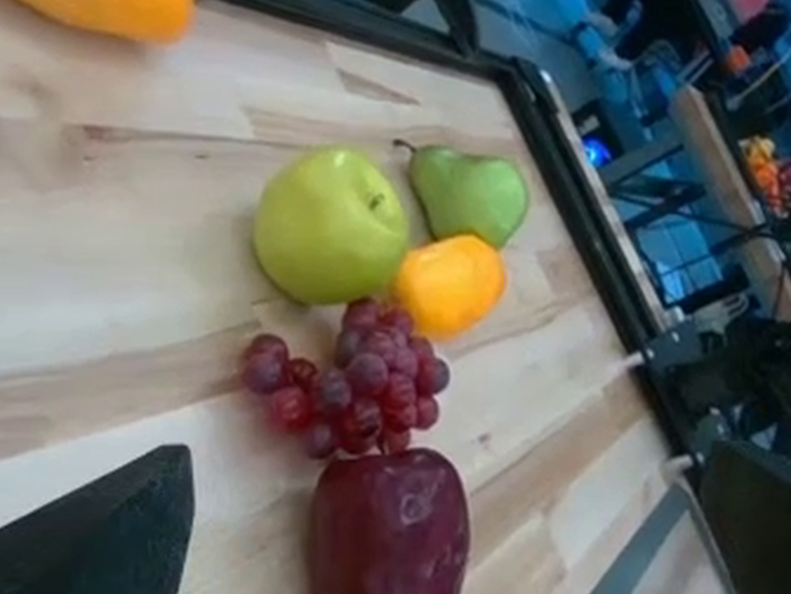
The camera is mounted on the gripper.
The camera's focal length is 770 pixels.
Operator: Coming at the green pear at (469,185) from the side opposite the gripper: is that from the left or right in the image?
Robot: right
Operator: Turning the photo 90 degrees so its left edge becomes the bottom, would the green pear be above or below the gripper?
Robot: above
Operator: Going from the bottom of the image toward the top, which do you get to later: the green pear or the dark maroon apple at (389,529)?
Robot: the green pear
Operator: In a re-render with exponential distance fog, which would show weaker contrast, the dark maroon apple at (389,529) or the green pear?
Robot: the green pear
